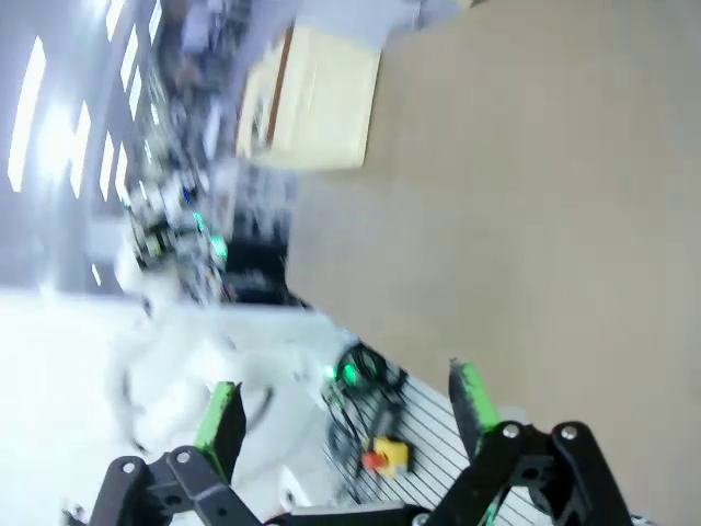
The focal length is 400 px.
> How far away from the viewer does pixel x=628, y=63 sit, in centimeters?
30.4 cm
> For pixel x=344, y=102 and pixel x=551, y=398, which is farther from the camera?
pixel x=344, y=102
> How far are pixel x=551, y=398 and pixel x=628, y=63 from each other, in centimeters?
38.2 cm
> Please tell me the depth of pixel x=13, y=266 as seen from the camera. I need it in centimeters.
238.3 cm
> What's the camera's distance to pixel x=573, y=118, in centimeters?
37.5 cm
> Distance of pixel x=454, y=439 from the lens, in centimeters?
69.4 cm
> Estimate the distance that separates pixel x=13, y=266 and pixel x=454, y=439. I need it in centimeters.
342.3 cm
